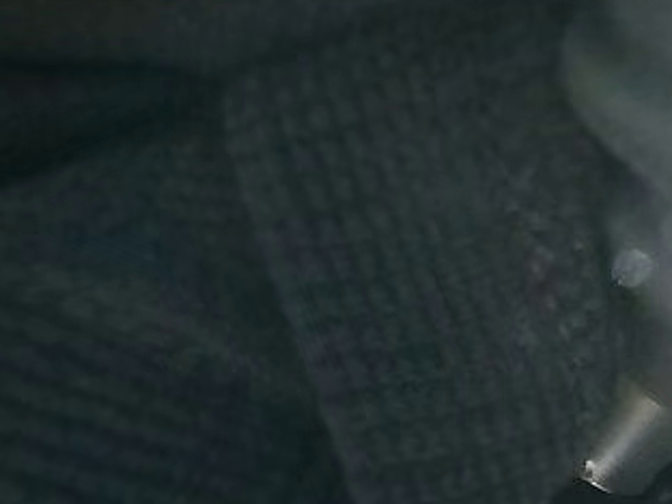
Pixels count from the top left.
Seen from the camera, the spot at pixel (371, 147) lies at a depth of 2.6 in.
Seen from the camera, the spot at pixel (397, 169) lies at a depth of 2.6 in.
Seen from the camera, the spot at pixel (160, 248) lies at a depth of 2.6 in.
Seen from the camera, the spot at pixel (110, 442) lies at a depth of 2.3 in.
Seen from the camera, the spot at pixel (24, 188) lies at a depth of 2.7 in.
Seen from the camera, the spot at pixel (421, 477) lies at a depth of 2.3 in.
